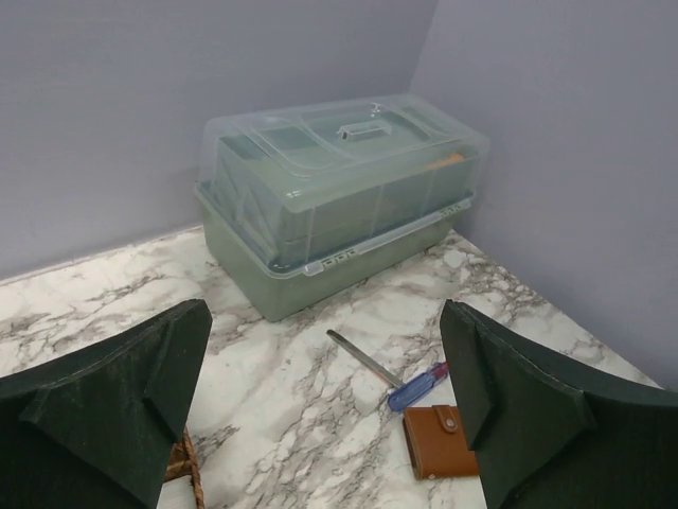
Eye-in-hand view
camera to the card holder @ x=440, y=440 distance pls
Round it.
47 cm
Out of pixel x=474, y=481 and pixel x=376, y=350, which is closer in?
pixel x=474, y=481
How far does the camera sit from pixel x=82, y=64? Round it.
44 cm
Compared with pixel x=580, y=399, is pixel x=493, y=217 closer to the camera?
no
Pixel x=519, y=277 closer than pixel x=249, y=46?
no
